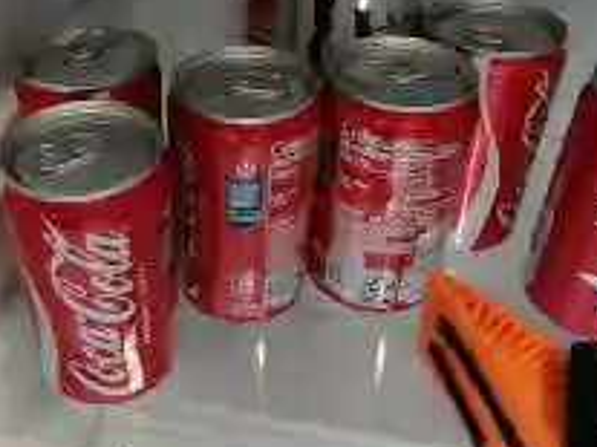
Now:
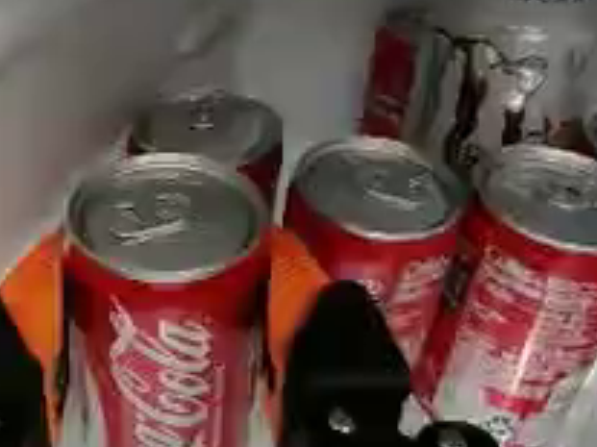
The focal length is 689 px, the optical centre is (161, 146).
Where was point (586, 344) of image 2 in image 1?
[437, 197]
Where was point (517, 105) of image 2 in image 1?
[364, 5]
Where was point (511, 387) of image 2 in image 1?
[383, 247]
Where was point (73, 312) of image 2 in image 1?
moved
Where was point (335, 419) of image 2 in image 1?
moved
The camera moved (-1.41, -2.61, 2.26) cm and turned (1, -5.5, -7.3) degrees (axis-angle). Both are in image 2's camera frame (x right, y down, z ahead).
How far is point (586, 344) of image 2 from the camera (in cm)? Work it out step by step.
Match in image 1: (437, 197)
Lens distortion: small
Corrected for the turn = (437, 197) rotated by (-1, 5.5, 7.3) degrees = (507, 252)
Parallax in y = 252 - 344 = -92 px
Pixels from centre = 252 - 146 = 106 px
Depth = (focal length * move down - pixels from centre * move ahead) / parallax = (689 * (-2.61) - 106 * 2.26) / (-92) = (-1798.29 - 239.56) / (-92) = -2037.85 / (-92) = 22.2 cm
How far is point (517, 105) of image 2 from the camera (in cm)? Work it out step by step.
Match in image 1: (364, 5)
Lens distortion: small
Corrected for the turn = (364, 5) rotated by (-1, 5.5, 7.3) degrees = (454, 45)
Parallax in x = 454 - 517 = -63 px
Pixels from centre = 454 - 161 = 293 px
Depth = (focal length * move right - pixels from centre * move ahead) / parallax = (689 * (-1.41) - 293 * 2.26) / (-63) = (-971.49 - 662.18) / (-63) = -1633.67 / (-63) = 25.9 cm
